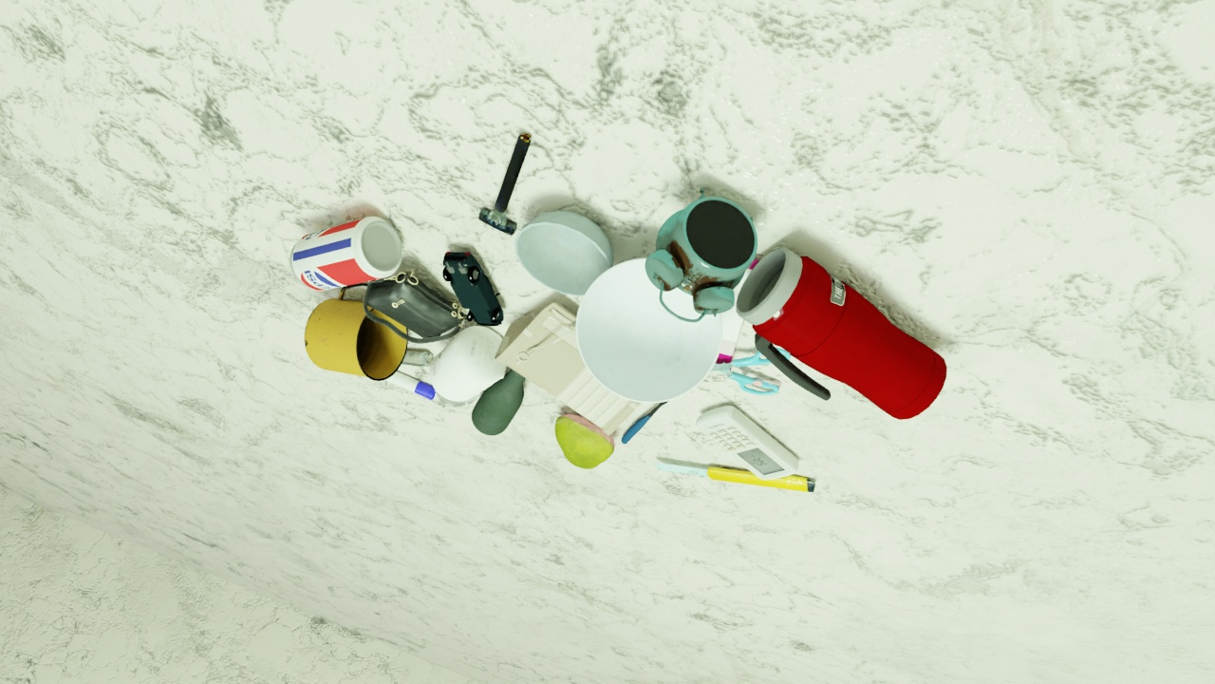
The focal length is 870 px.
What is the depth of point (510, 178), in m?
0.859
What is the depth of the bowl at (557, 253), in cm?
89.7
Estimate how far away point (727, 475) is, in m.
1.164
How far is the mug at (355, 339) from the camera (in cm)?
113.8
